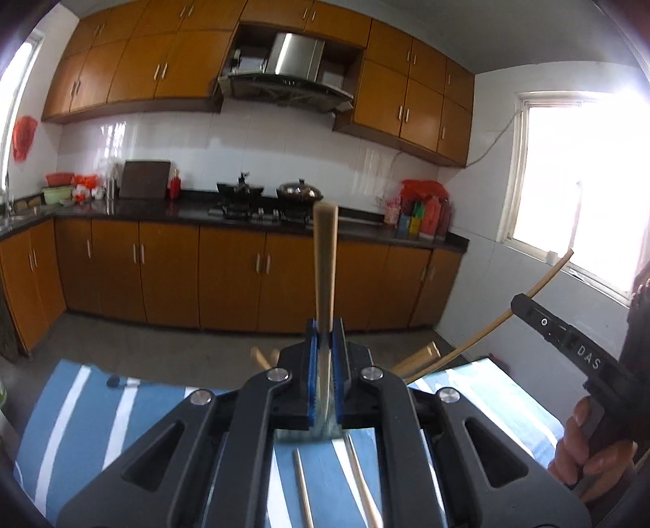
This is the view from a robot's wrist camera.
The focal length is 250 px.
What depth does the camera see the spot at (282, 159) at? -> approximately 1737 mm
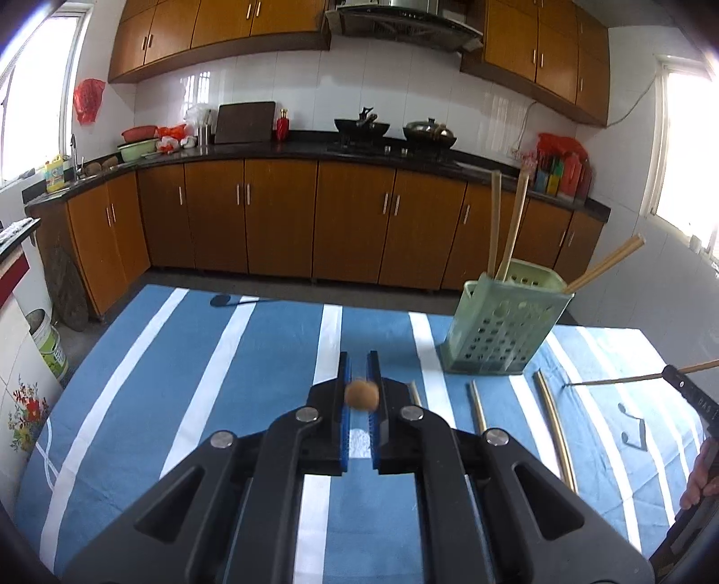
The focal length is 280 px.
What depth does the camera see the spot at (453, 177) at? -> approximately 1241 mm
